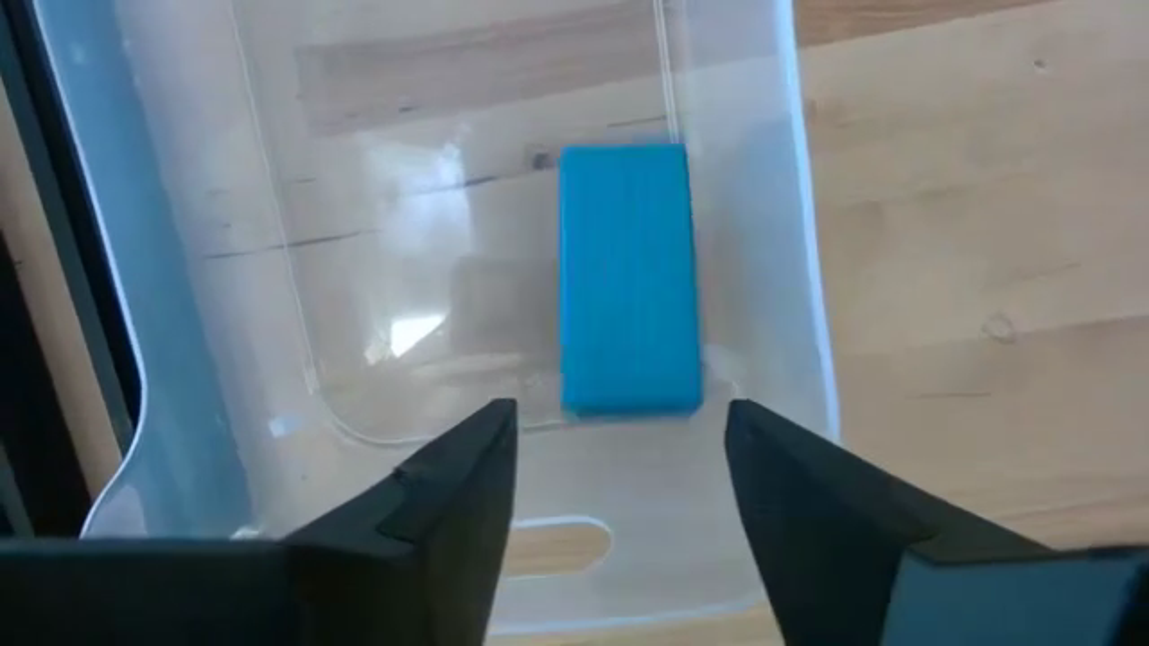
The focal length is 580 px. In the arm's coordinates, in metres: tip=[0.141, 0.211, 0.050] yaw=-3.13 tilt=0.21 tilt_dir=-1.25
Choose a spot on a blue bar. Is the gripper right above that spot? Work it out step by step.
Blue bar: at (627, 279)
Where the gripper would land: (630, 395)
Gap right in the picture ≈ -0.001 m
Gap up in the picture ≈ 0.026 m
Picture right, in the arm's axes = (cos(yaw), sin(yaw)) = (cos(-3.13), sin(-3.13)) = (-1.000, -0.012)
Picture up, in the arm's axes = (-sin(yaw), cos(yaw)) = (0.012, -1.000)
Move = gap right × picture right + gap up × picture up = -0.001 × (-1.000, -0.012) + 0.026 × (0.012, -1.000) = (0.001, -0.026) m
Goal = tip + move = (0.141, 0.211) + (0.001, -0.026) = (0.142, 0.185) m
Distance to move = √(0.001² + (-0.026)²) = 0.026 m
Lined up (within 0.02 m)? 0.026 ≥ 0.02, so no
